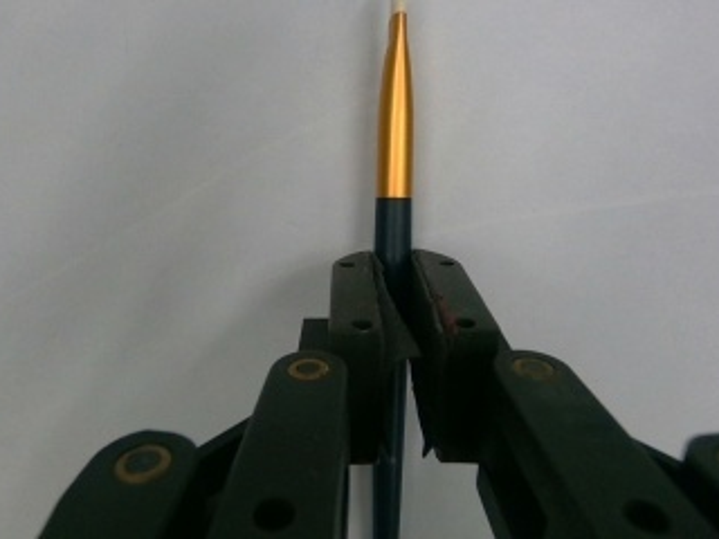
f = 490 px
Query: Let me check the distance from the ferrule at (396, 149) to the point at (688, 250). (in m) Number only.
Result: 0.072
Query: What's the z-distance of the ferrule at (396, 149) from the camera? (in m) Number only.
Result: 0.101
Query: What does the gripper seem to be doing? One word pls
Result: Grasping
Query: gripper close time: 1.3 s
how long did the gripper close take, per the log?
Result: 1.3 s
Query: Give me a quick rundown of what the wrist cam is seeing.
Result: A black two-finger gripper reaches in from the bottom of the frame, with its jaws on either side of a slim dark blue handle. The handle has a shiny gold-coloured section toward the top and looks like a paintbrush, with its tip cut off by the frame. The background is a plain, pale surface with faint creases.
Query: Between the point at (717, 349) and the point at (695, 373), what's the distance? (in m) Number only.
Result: 0.008
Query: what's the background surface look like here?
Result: Plain, pale grey-white, lightly creased
